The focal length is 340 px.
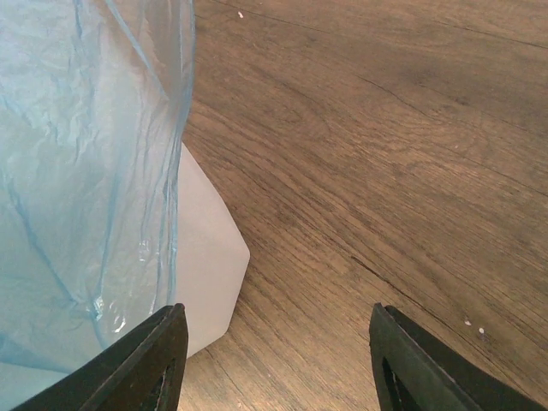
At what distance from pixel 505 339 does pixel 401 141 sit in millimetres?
156

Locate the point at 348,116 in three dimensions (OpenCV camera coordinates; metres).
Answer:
(0.069, -0.080, 0.300)

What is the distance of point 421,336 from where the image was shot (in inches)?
2.79

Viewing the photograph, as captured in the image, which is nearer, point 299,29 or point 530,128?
point 530,128

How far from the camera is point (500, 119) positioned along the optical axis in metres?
0.25

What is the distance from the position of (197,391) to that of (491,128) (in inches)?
11.58

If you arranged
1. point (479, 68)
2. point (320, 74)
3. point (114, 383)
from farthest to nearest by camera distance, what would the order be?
point (320, 74)
point (479, 68)
point (114, 383)

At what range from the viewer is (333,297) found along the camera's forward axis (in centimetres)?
23.7

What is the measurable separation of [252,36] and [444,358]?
0.41 meters

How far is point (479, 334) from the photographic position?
0.655ft

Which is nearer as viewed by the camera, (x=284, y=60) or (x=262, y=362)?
(x=262, y=362)

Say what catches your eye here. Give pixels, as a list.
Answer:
- white trash bin [205, 265]

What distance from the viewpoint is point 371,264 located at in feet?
0.78

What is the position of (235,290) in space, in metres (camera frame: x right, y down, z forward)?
(-0.028, 0.064, 0.251)

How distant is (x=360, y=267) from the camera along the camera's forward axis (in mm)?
240

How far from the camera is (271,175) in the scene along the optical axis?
299mm

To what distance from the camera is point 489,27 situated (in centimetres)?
29.2

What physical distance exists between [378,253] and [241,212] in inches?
4.69
